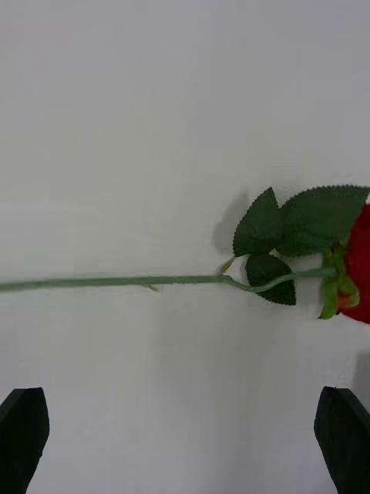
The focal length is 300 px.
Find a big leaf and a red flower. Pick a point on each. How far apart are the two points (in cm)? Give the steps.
Big leaf: at (316, 220), depth ≈ 20.9 cm
Red flower: at (358, 258), depth ≈ 21.0 cm
Offset across the image ≈ 4.0 cm
Depth offset = 21.0 - 20.9 = 0.1 cm
Total distance = sqrt(offset across the image^2 + depth offset^2) = sqrt(4.0^2 + 0.1^2) = 4.0 cm
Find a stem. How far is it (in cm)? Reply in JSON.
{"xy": [149, 282], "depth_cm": 23.4}
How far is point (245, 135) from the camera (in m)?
0.228
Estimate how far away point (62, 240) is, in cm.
21.9
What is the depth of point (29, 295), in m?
0.222
